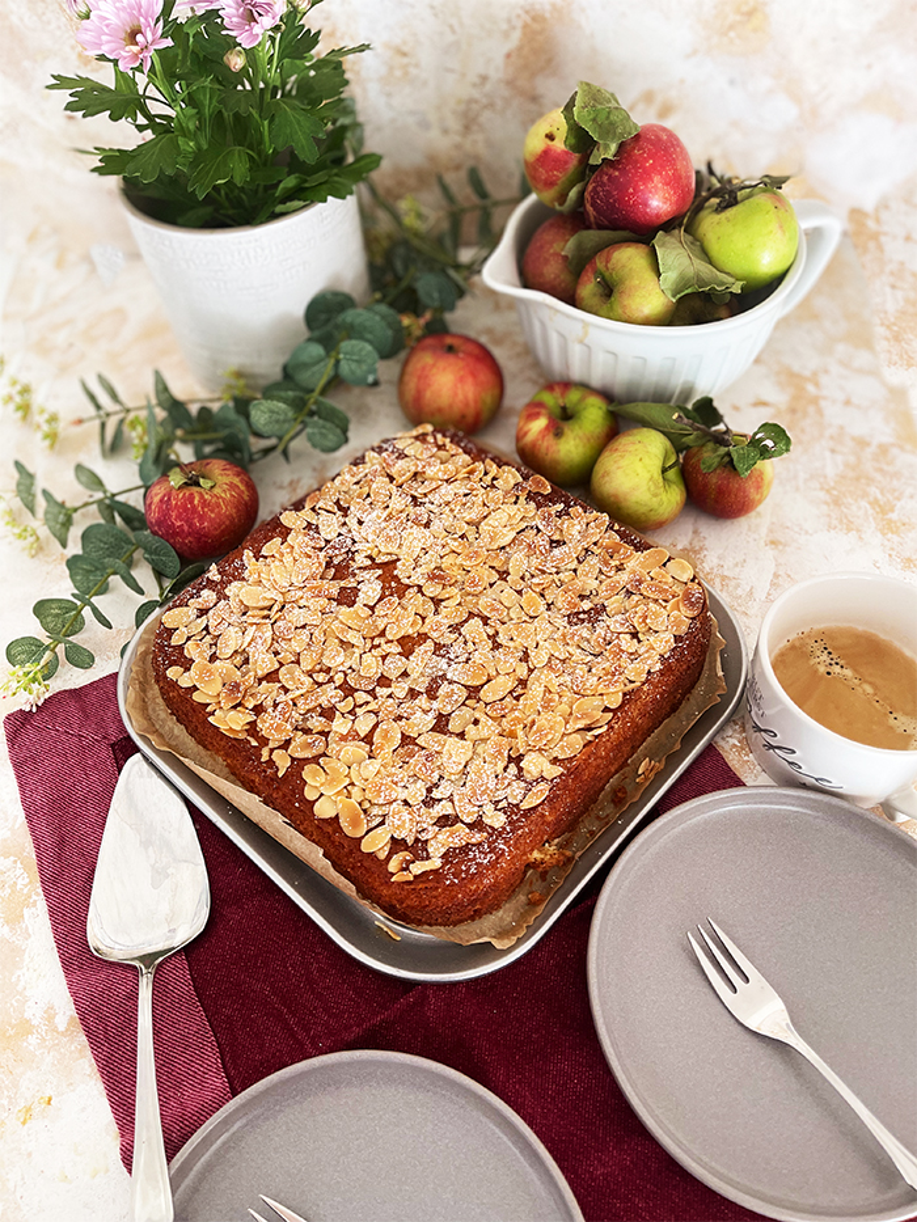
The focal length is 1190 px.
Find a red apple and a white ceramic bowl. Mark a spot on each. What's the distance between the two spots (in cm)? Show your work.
Red apple: pixel (202, 507), depth ≈ 71.5 cm
White ceramic bowl: pixel (653, 347), depth ≈ 73.0 cm
Gap across the image ≈ 29.0 cm
Depth gap = 73.0 − 71.5 = 1.5 cm
Distance = √(gap across the image² + depth gap²) = √(29.0² + 1.5²) = 29.0 cm
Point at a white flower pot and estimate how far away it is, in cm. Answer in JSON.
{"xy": [250, 284], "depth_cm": 77.2}
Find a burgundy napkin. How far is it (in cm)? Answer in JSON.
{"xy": [325, 990], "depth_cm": 58.7}
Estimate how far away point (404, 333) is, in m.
0.846
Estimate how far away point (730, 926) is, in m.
0.579
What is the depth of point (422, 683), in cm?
62.6
